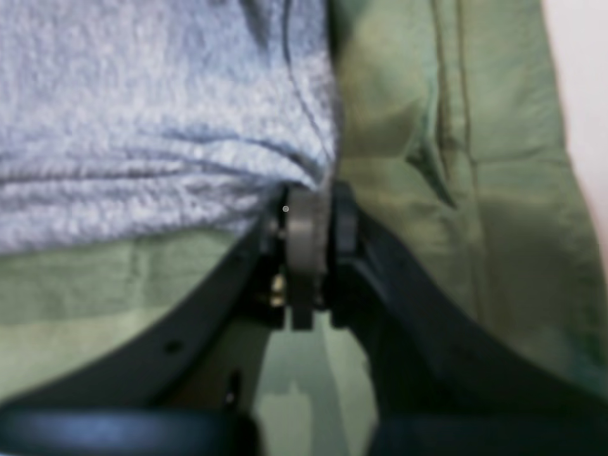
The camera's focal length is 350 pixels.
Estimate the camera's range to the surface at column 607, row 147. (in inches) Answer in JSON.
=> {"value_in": 6.4}
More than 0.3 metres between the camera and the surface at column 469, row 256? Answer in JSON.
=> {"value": false}
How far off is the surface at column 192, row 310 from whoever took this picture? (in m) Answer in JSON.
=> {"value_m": 0.067}
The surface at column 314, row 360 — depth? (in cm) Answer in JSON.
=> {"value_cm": 16.4}
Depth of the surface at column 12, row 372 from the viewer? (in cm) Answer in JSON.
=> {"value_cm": 15.7}
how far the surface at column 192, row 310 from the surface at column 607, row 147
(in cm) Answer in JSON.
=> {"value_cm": 20.1}
